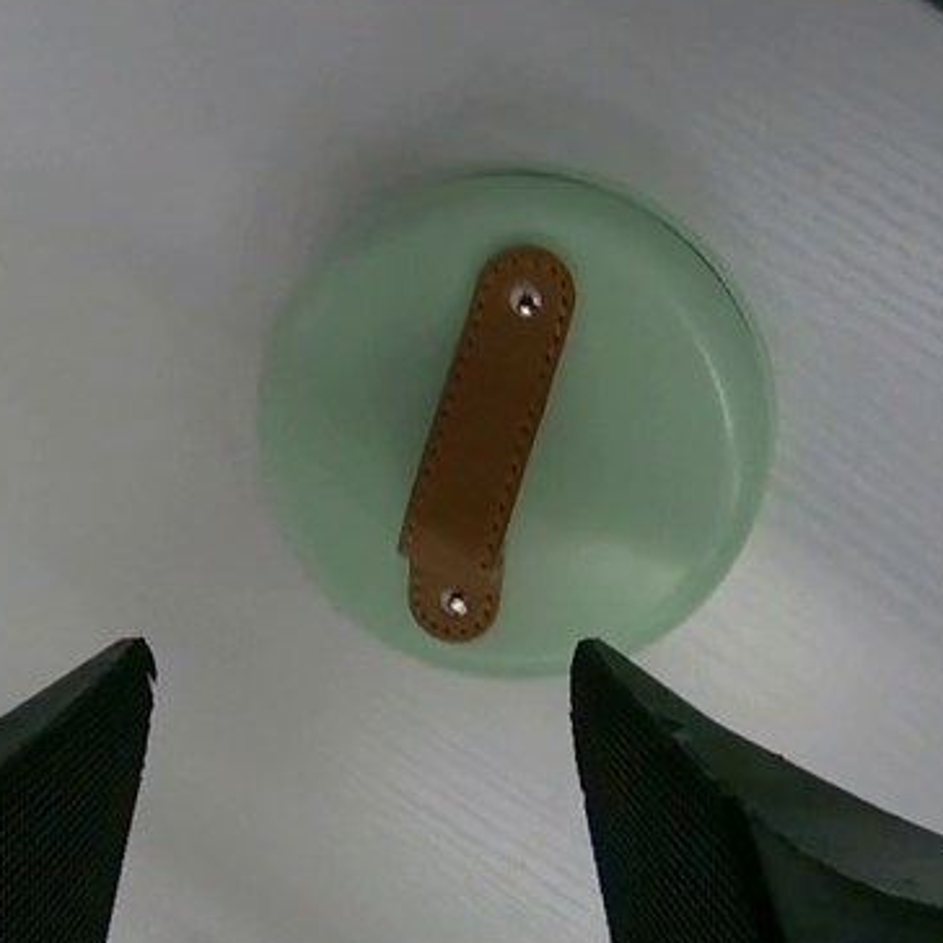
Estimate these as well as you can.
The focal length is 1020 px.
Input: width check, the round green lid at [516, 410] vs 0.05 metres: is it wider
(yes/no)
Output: yes
